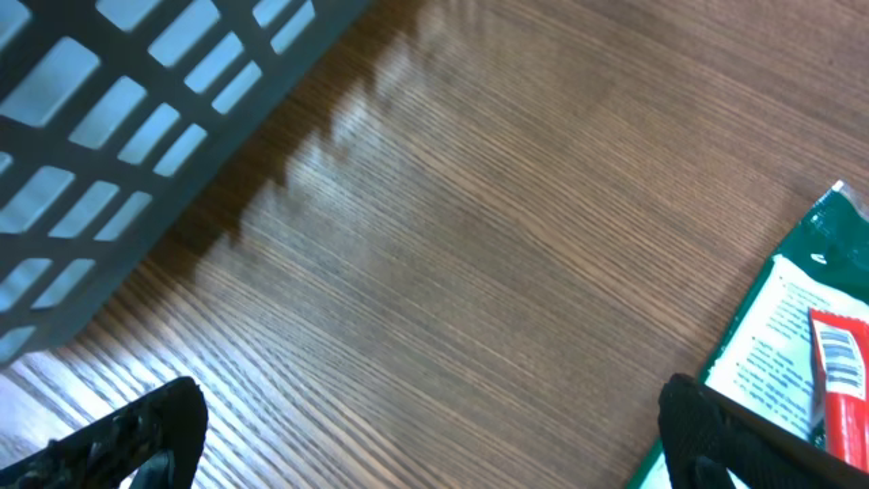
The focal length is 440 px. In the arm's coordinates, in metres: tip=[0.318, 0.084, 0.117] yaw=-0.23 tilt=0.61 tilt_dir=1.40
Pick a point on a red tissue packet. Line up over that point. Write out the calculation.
Red tissue packet: pixel (839, 333)
Going straight down, the gripper lands at: (444, 352)
Offset right in the image ≈ 0.182 m
Offset up in the image ≈ 0.012 m
Image right, in the arm's axes = (cos(yaw), sin(yaw)) = (cos(-0.23), sin(-0.23)) = (0.974, -0.228)
Image up, in the arm's axes = (-sin(yaw), cos(yaw)) = (0.228, 0.974)
Move = offset right * image right + offset up * image up = 0.182 * (0.974, -0.228) + 0.012 * (0.228, 0.974) = (0.180, -0.030) m
Goal = tip + move = (0.318, 0.084) + (0.180, -0.030) = (0.498, 0.054) m
Length of the move = sqrt(0.180^2 + (-0.030)^2) = 0.182 m
Lined up already (within 0.02 m)? 0.182 >= 0.02, so no
